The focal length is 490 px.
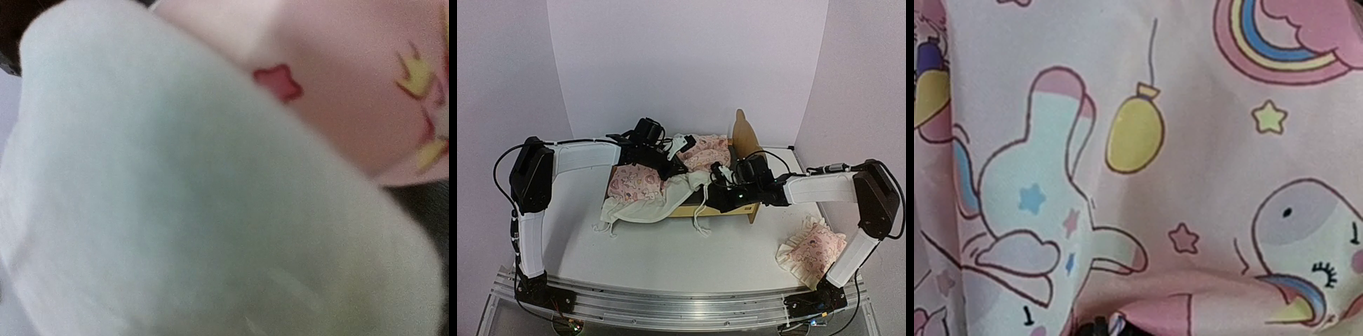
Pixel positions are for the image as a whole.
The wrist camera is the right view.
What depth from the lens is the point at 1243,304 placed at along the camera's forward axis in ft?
0.29

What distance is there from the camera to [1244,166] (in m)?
0.09

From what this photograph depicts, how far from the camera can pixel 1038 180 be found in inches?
3.46

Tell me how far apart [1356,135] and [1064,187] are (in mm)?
55

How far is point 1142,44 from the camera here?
9.3 cm

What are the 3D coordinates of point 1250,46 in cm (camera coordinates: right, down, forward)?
(2.2, -2.3, 9.2)

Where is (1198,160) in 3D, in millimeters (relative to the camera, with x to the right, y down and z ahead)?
(11, -1, 94)

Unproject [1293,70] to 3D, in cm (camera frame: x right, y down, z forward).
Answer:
(3.0, -1.8, 9.0)

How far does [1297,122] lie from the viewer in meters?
0.09

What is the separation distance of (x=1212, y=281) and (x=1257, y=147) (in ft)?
0.09

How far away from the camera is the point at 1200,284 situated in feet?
0.30

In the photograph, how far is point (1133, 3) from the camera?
92mm

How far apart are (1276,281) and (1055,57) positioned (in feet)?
0.19

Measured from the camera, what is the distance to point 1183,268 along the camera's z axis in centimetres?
9.4

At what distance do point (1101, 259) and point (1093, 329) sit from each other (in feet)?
0.04

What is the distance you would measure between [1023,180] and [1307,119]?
53 millimetres

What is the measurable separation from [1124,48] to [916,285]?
0.07m

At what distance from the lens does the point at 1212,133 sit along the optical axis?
93 millimetres
